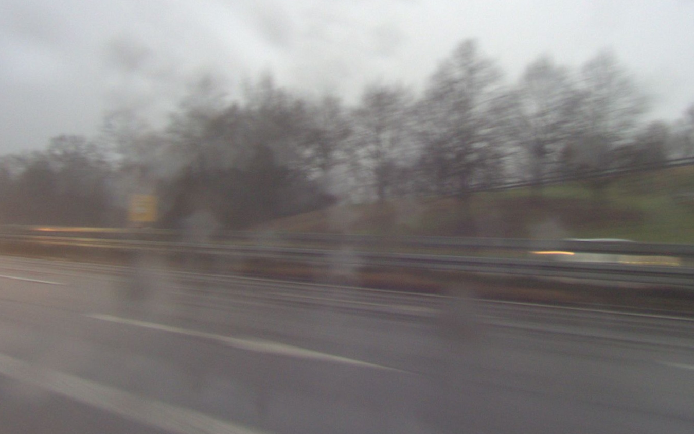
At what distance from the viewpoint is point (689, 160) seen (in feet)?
145

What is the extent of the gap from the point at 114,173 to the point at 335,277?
39670mm

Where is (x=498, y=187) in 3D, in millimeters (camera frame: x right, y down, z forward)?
(10137, -1906, 33828)

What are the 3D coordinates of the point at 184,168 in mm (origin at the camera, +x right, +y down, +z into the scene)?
(-15357, -4527, 49439)

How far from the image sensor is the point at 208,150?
50775 millimetres

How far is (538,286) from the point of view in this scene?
11.3m

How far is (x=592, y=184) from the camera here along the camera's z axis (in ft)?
120

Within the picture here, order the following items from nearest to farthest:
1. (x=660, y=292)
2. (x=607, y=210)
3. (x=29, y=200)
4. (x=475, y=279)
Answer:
(x=660, y=292) < (x=475, y=279) < (x=607, y=210) < (x=29, y=200)

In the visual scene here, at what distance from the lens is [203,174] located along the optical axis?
155 ft

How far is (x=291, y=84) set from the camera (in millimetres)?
2272

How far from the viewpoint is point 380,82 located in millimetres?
2082

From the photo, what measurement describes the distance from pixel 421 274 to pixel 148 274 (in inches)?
324

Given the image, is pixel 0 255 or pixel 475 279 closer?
pixel 475 279

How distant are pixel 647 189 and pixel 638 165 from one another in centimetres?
1346

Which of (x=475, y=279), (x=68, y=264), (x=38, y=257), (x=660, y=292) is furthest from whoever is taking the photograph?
(x=38, y=257)

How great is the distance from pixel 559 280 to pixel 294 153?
37912 millimetres

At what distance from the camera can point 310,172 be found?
50182mm

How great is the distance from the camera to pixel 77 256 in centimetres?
1998

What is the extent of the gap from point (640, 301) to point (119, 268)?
49.6 ft

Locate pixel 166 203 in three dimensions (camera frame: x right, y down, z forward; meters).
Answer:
(-16.59, -1.30, 48.38)

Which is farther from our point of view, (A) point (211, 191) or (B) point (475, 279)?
(A) point (211, 191)

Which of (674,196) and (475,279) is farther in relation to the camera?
(674,196)

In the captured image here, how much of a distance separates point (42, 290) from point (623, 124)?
35531 millimetres
